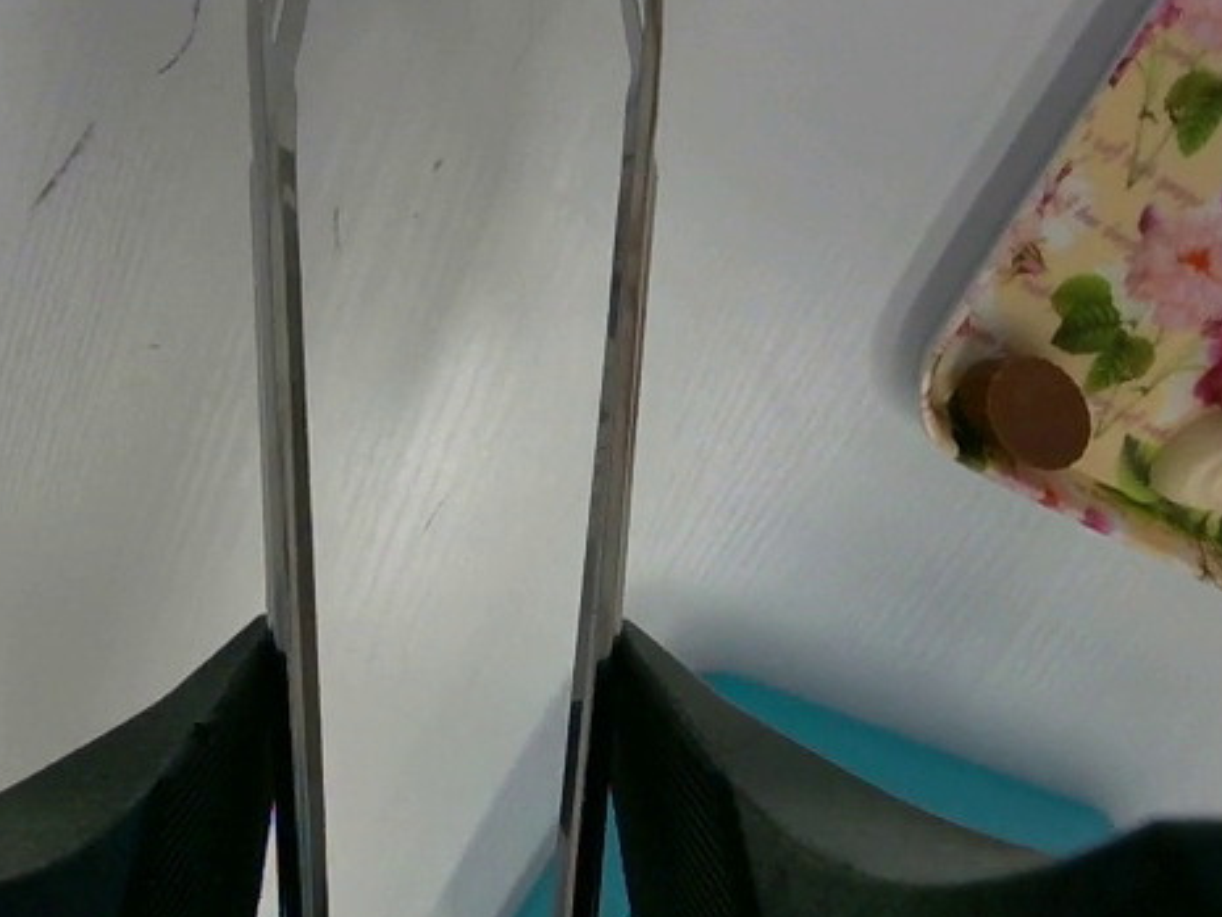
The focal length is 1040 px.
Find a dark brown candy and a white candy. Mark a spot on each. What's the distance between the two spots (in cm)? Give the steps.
Dark brown candy: pixel (1020, 400), depth ≈ 25.7 cm
White candy: pixel (1207, 466), depth ≈ 27.3 cm
Gap across the image ≈ 6.2 cm
Depth gap = 27.3 - 25.7 = 1.6 cm
Distance = √(gap across the image² + depth gap²) = √(6.2² + 1.6²) = 6.4 cm
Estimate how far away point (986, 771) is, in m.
0.330
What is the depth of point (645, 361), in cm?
26.9
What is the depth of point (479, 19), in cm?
23.4
